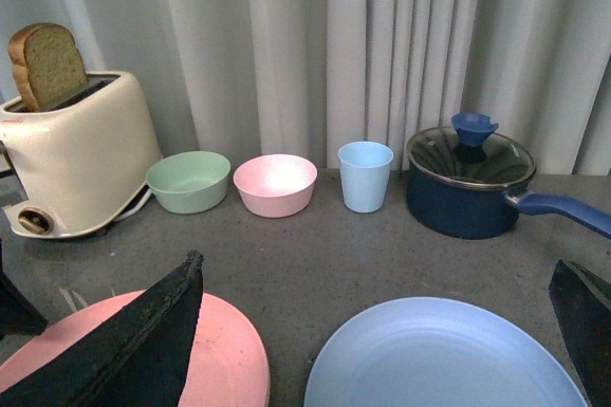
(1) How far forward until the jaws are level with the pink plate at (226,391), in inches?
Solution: Around 5.3 in to go.
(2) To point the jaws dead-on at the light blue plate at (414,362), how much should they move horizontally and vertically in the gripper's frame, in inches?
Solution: Move the gripper 2.4 in to the right and 10.5 in down.
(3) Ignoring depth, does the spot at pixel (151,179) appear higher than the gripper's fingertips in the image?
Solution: Yes.
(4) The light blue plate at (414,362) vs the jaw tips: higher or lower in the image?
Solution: The light blue plate at (414,362) is lower in the image.
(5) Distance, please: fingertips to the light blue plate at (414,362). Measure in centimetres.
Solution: Roughly 32.4 cm.
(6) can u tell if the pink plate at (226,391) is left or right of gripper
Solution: The pink plate at (226,391)? left.
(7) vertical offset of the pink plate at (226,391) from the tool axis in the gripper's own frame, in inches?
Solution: In the tool frame, the vertical correction needed to align with the pink plate at (226,391) is 10.2 in down.
